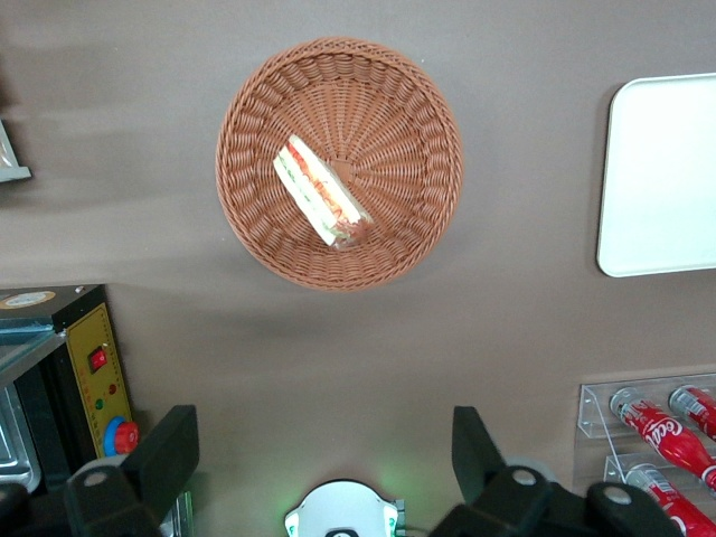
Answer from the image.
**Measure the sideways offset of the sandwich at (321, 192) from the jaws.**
0.030 meters left

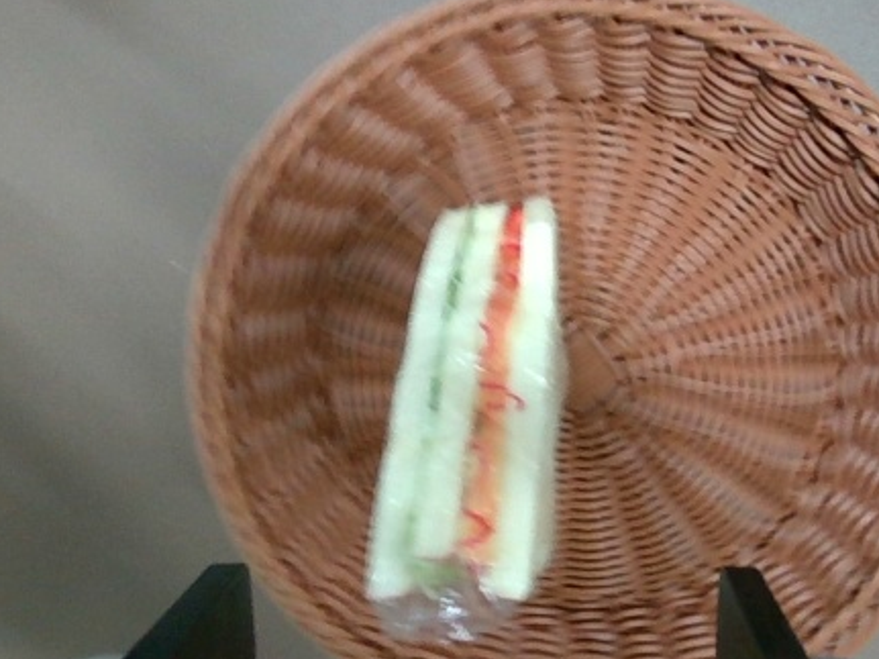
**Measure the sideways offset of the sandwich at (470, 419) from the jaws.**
0.013 meters left

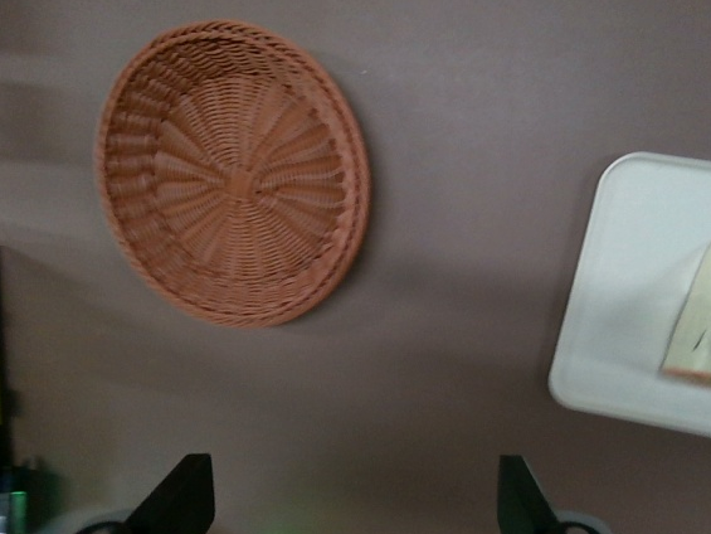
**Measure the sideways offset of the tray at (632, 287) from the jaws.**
0.250 meters right

